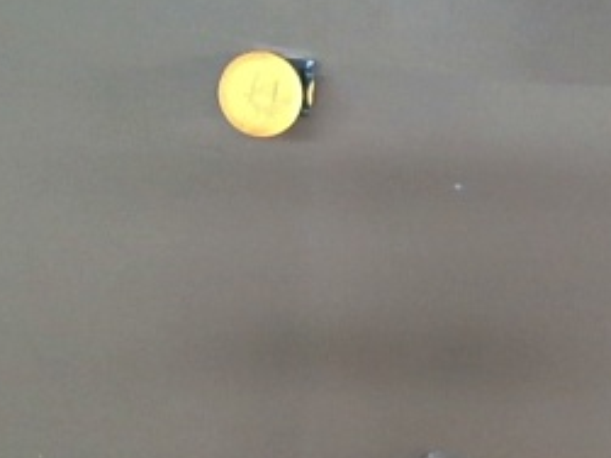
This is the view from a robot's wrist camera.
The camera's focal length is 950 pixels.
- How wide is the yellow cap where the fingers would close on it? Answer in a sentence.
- The real width of the yellow cap is roughly 0.040 m.
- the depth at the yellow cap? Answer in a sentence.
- In camera coordinates, the yellow cap has a depth of 0.435 m.
